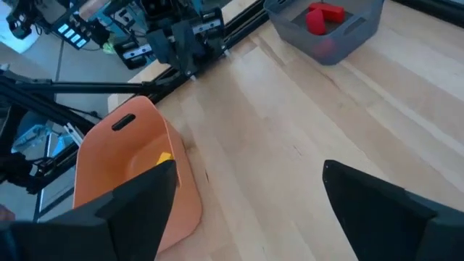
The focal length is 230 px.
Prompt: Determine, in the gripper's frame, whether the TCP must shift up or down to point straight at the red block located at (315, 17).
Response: up

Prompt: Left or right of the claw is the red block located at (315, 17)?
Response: right

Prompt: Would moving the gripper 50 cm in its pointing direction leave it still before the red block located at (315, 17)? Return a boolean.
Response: false

